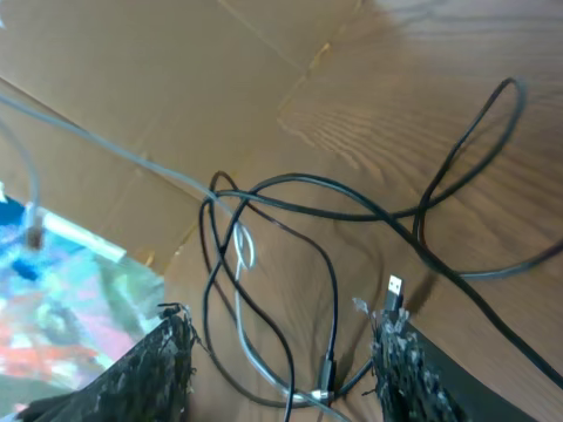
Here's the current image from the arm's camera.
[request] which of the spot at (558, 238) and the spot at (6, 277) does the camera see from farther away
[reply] It would be the spot at (6, 277).
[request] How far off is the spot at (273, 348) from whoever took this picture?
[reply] Close to 0.412 metres.
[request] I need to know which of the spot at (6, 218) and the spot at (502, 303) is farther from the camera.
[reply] The spot at (6, 218) sits farther back.
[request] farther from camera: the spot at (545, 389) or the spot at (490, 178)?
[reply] Probably the spot at (490, 178).
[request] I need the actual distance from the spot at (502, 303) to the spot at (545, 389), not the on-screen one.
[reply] Around 0.056 metres.
